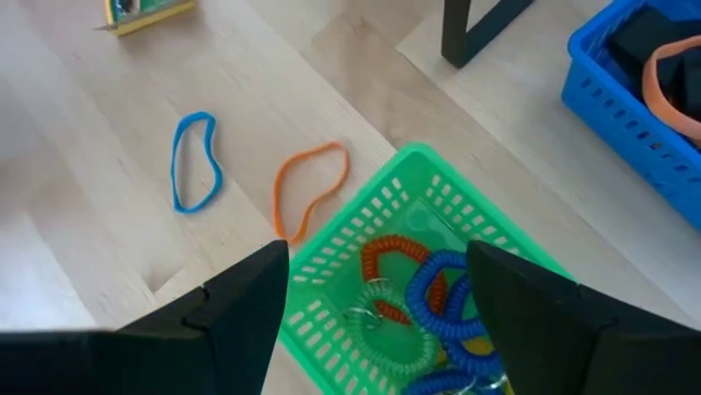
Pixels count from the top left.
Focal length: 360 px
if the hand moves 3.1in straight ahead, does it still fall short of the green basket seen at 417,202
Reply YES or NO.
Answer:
YES
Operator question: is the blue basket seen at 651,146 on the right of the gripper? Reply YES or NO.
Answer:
YES
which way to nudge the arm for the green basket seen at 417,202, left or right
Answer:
Right, judging by the image.
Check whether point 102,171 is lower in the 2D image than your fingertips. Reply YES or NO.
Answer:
NO.
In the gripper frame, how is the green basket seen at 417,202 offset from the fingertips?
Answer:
It's 31mm to the right, 23mm down and 105mm forward in the gripper's frame.
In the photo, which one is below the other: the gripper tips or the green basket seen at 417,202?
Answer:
The gripper tips appear below the green basket seen at 417,202 in the photo.
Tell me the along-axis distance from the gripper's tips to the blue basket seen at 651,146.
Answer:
Approximately 72mm.
